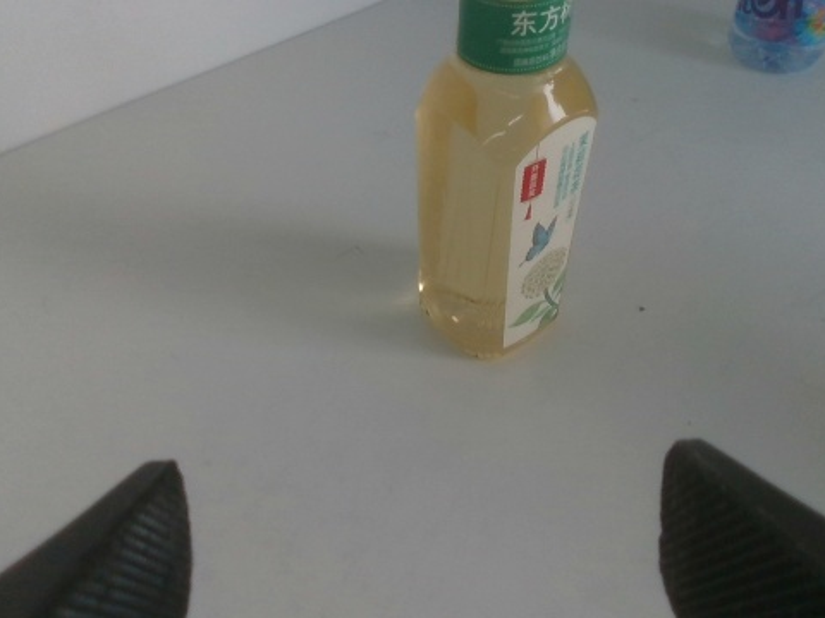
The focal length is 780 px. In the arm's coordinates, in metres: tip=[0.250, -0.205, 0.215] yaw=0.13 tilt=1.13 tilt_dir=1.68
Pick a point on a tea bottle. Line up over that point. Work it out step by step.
Tea bottle: at (509, 189)
Where the gripper would land: below the image
Gap right in the image ≈ 0.040 m
Gap up in the image ≈ 0.181 m
Image right, in the arm's axes = (cos(yaw), sin(yaw)) = (cos(0.13), sin(0.13)) = (0.992, 0.130)
Image up, in the arm's axes = (-sin(yaw), cos(yaw)) = (-0.130, 0.992)
Move = gap right × image right + gap up × image up = 0.040 × (0.992, 0.130) + 0.181 × (-0.130, 0.992) = (0.016, 0.185) m
Target = tip + move = (0.250, -0.205) + (0.016, 0.185) = (0.266, -0.020) m
Length of the move = √(0.016² + 0.185²) = 0.186 m
Lined up before moving (within 0.02 m)? 0.186 ≥ 0.02, so no
